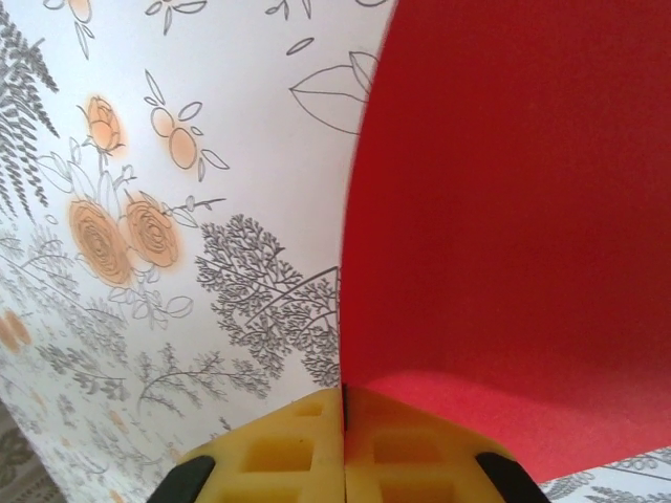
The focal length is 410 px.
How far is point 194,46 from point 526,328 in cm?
10.5

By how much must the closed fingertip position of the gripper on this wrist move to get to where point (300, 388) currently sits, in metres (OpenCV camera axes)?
(-0.014, 0.012, 0.047)

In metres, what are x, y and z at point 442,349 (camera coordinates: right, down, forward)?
(0.025, 0.023, 0.097)

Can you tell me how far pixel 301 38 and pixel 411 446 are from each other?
0.278 ft

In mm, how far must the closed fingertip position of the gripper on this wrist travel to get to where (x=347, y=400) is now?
13

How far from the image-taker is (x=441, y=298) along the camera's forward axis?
3.65 inches

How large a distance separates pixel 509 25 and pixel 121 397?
0.26 metres

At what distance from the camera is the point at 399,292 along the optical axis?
0.10 meters

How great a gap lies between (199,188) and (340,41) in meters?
0.06

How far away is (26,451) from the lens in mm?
510

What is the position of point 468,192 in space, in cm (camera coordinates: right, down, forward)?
(2.6, -1.2, 8.1)

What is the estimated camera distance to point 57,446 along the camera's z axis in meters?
0.38

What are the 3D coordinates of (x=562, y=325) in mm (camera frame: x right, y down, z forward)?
(45, 15, 82)

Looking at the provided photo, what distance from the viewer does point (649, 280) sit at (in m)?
0.07

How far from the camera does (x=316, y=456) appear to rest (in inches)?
2.47

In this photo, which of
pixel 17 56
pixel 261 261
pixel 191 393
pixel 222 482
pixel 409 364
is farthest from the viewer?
pixel 191 393

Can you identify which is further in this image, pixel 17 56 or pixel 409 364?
pixel 17 56

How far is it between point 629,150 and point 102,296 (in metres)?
0.21

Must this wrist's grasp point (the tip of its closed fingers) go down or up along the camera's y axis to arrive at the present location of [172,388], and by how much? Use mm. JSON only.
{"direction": "down", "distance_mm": 30}

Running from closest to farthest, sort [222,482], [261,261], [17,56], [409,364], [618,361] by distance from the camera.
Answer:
[222,482], [618,361], [409,364], [261,261], [17,56]

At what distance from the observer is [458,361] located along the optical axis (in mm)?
96

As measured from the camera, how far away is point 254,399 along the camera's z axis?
159 mm

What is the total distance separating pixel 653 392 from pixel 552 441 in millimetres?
25

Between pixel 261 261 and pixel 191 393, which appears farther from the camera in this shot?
pixel 191 393

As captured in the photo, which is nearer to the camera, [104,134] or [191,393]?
[104,134]

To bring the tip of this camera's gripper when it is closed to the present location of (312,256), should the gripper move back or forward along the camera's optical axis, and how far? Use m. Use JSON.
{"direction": "forward", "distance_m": 0.019}

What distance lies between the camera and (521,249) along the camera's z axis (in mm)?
80
